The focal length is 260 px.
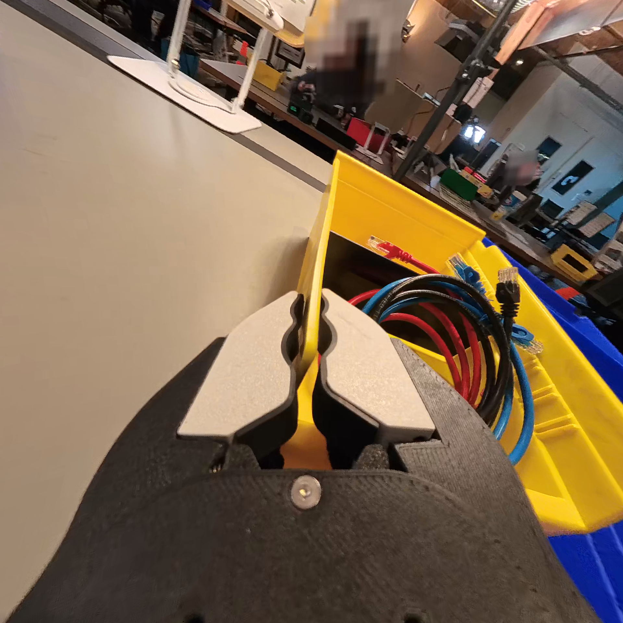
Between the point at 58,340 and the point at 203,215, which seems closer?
the point at 58,340

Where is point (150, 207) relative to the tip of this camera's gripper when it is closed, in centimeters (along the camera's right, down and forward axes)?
(-15.4, -9.2, 10.8)

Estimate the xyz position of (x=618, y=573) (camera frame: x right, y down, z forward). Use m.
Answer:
(0.249, 0.213, 0.212)

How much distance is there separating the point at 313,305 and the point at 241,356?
42 millimetres

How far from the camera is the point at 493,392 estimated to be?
0.176 metres

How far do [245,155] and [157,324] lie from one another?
0.362 meters

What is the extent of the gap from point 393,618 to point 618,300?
1.935 metres

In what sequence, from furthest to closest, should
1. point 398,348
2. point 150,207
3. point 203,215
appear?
point 203,215, point 150,207, point 398,348

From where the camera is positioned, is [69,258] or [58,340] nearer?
[58,340]

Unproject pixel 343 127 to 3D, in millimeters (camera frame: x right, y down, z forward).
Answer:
(227, -1324, 1875)

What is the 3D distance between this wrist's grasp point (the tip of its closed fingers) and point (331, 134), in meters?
1.725

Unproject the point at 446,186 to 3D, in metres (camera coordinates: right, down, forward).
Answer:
(1.003, -0.926, 1.935)

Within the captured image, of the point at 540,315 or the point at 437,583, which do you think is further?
the point at 540,315

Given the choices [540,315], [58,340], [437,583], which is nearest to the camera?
[437,583]

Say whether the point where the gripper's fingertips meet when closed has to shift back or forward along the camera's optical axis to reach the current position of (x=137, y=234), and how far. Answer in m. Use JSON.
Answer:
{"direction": "forward", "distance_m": 0.080}

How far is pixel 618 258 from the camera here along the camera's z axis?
1.942m

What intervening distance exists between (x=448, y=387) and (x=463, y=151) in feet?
12.183

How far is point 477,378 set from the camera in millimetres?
202

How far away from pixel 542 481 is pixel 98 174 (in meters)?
0.435

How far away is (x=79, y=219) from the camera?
207mm

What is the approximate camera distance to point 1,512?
10.3 centimetres

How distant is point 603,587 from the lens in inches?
8.04

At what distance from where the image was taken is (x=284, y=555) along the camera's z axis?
0.139 ft

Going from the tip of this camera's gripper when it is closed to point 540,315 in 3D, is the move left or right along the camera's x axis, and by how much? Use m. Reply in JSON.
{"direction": "right", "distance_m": 0.194}

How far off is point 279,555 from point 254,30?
6897 mm

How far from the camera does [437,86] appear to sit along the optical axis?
4.956 metres

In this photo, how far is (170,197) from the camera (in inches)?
10.83
